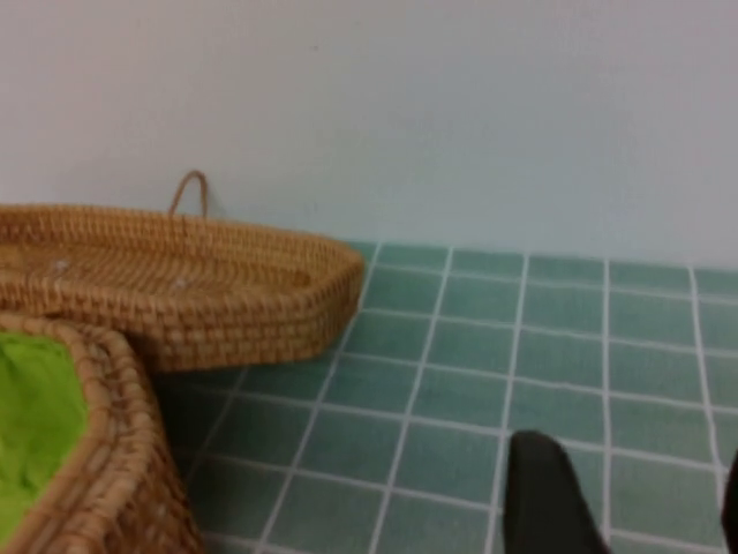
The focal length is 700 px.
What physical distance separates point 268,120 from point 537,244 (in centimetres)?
19.5

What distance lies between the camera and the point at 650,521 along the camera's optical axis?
0.307m

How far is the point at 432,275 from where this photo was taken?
0.459 meters

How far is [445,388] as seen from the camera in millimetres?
376

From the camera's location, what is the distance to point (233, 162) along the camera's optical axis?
48.1 cm

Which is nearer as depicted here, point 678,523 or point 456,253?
point 678,523

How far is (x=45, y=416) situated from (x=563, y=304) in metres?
0.293

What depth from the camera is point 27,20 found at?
17.38 inches

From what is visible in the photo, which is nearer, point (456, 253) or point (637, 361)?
point (637, 361)

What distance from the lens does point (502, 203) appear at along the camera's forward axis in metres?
0.455

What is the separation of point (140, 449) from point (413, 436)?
0.174m

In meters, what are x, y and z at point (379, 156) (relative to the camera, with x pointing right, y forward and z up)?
(0.008, 0.453, 0.088)

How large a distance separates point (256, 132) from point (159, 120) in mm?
68

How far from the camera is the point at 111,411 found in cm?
20.6

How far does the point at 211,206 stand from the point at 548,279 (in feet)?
0.800

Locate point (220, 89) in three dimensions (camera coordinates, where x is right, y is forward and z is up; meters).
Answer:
(-0.092, 0.445, 0.128)

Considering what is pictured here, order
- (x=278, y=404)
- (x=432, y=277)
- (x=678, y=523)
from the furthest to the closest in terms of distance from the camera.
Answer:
(x=432, y=277) → (x=278, y=404) → (x=678, y=523)

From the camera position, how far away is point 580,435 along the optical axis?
347 mm

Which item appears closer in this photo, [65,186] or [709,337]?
[709,337]

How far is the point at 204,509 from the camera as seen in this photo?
12.63 inches

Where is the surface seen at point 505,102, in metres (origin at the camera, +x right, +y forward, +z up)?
(0.081, 0.411, 0.111)

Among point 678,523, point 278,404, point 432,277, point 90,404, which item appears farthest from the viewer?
point 432,277

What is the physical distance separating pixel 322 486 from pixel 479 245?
0.218 m
